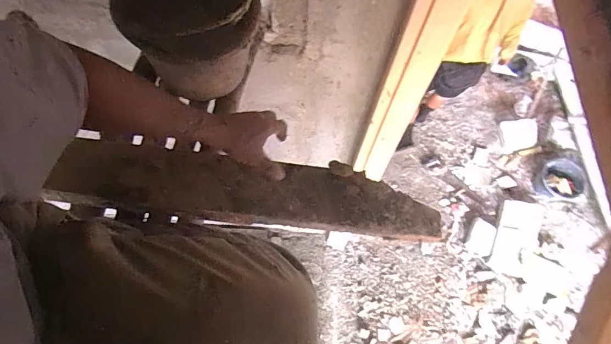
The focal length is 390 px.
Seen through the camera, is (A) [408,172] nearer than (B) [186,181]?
No

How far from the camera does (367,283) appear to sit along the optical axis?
2216mm

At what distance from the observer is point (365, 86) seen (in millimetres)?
1125

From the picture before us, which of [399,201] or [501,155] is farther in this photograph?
[501,155]

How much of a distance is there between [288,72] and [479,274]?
1.77 metres

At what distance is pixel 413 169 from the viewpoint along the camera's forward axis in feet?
8.08

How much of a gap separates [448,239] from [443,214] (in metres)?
0.16

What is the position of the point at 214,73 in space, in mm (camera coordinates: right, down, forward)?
(-176, -188, 757)

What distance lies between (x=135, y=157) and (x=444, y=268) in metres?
1.99

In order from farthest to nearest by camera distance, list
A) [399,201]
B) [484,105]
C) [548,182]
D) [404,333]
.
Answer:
[484,105] > [548,182] > [404,333] > [399,201]

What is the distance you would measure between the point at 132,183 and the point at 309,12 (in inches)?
21.97

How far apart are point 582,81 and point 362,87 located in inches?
33.69

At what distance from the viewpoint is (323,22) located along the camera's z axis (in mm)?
947

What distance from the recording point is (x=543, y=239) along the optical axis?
2.29 m

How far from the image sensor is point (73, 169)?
67.6 cm

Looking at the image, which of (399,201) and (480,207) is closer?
(399,201)

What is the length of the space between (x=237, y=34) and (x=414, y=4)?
0.41m

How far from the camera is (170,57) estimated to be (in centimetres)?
71.2

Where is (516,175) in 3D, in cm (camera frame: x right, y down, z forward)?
(130.7, 1.9, 244.9)

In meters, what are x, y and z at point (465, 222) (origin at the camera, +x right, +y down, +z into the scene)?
(0.954, 0.304, 2.359)

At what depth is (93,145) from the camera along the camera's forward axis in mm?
714

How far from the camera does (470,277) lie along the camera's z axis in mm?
2241

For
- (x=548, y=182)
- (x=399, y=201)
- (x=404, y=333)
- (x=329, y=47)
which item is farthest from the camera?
(x=548, y=182)
